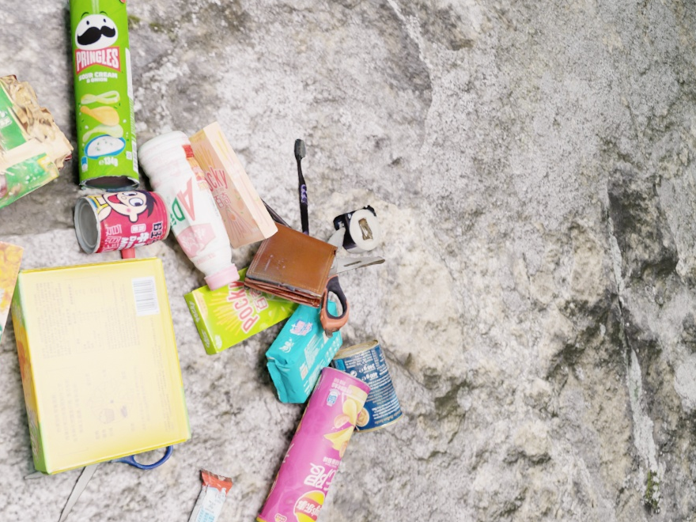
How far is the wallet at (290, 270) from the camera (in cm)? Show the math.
Edges: (255, 254), (329, 279)
True size across the line of sight ~ 10.1 cm
Size in pixels = sqrt((329 - 255)**2 + (279 - 254)**2) = 78 px
Focal length ~ 730 px
Depth = focal length * true size / size in pixels = 730 * 10.1 / 78 = 94.5 cm
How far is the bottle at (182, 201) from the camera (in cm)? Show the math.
Edges: (157, 136), (223, 285)
True size across the line of sight ~ 20.2 cm
Size in pixels = sqrt((223 - 157)**2 + (285 - 136)**2) = 163 px
Depth = focal length * true size / size in pixels = 730 * 20.2 / 163 = 90.5 cm
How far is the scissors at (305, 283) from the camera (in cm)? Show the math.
Edges: (251, 261), (348, 317)
True size across the line of sight ~ 15.0 cm
Size in pixels = sqrt((348 - 251)**2 + (317 - 261)**2) = 112 px
Depth = focal length * true size / size in pixels = 730 * 15.0 / 112 = 97.8 cm
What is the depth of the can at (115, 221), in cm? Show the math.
Edges: (74, 225), (167, 212)
True size across the line of sight ~ 11.0 cm
Size in pixels = sqrt((167 - 74)**2 + (225 - 212)**2) = 94 px
Depth = focal length * true size / size in pixels = 730 * 11.0 / 94 = 85.4 cm
